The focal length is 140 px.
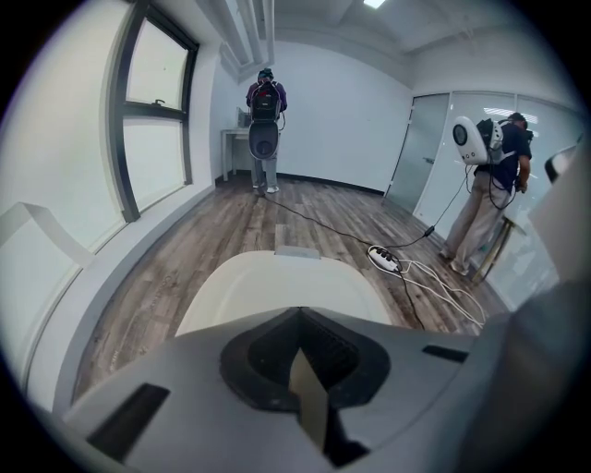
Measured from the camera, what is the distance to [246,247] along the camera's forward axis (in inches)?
30.87

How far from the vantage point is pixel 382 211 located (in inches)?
71.40

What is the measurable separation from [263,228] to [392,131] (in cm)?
307.6

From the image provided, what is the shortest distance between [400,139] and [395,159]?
0.436 meters

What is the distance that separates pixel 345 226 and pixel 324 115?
80.93 inches

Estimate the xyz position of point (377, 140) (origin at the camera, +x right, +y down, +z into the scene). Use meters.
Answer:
(1.530, -1.832, 2.112)

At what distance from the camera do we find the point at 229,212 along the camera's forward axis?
42.91 inches

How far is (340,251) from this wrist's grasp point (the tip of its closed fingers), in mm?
822

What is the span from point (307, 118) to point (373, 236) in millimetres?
2158

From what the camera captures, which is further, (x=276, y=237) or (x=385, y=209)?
(x=385, y=209)

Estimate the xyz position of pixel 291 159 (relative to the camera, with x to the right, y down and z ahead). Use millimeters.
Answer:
(-95, -1375, 2266)

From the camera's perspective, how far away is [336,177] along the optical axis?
2520 millimetres

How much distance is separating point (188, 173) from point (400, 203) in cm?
349.0

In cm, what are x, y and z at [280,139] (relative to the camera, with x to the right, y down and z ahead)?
(-27.7, -165.2, 204.6)

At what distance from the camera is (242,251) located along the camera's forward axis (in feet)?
2.441

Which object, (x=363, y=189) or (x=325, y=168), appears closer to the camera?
(x=325, y=168)

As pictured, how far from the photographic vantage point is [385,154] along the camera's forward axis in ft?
7.408

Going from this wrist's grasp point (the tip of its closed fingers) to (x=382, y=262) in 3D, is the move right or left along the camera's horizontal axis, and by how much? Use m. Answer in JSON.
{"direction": "right", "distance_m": 0.554}

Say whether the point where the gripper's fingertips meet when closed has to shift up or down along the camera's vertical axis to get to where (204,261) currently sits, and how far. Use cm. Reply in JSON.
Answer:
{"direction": "down", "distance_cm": 7.6}

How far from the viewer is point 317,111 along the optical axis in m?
1.819

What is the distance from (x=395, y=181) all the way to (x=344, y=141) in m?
1.363

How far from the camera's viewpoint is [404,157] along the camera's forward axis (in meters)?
2.146

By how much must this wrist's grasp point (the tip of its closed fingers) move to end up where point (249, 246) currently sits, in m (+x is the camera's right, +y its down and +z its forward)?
(-0.285, 0.001, 0.683)

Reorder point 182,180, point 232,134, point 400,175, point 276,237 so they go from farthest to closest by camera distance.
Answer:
1. point 400,175
2. point 232,134
3. point 182,180
4. point 276,237

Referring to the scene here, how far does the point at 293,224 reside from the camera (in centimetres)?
109.0

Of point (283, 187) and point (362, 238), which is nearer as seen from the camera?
point (362, 238)

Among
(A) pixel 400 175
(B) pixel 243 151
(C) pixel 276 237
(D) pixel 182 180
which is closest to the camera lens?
(C) pixel 276 237
